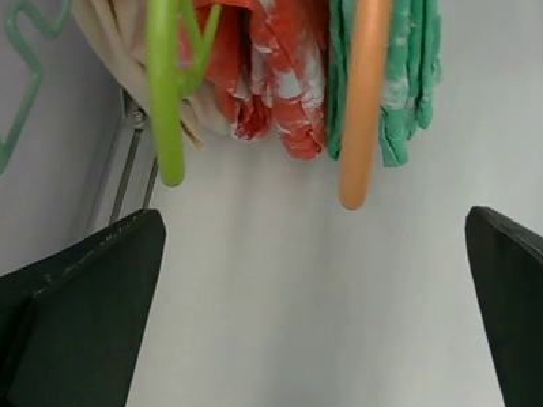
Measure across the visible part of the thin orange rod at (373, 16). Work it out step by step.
Real span ≈ 1.1 cm
Edge pixels: (356, 14), (389, 18)
Span in pixels = √((389 − 356)² + (18 − 14)²) = 33 px
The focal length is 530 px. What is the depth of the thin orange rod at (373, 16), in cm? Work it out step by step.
Depth = focal length × real span ÷ span in pixels = 530 × 1.1 ÷ 33 = 17.7 cm
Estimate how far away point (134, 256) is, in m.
0.127
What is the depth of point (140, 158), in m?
0.568
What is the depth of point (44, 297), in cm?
8.7
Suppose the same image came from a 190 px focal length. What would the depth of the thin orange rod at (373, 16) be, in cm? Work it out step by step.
Depth = focal length × real span ÷ span in pixels = 190 × 1.1 ÷ 33 = 6.3 cm
